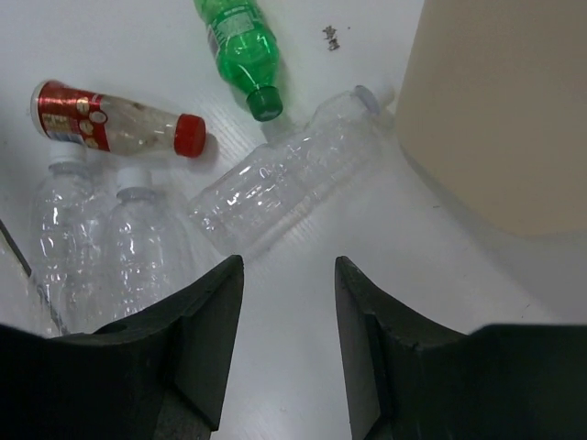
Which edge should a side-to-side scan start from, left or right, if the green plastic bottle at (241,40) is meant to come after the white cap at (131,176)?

Left

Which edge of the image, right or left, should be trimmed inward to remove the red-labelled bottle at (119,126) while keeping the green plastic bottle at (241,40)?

Left

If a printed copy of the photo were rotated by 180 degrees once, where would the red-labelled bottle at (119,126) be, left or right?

Right

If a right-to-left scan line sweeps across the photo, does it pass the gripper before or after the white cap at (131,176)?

Before

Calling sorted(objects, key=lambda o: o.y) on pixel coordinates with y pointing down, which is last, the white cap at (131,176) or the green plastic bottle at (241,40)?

The white cap

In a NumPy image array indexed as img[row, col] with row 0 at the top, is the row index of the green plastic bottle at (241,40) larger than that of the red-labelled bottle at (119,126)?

No

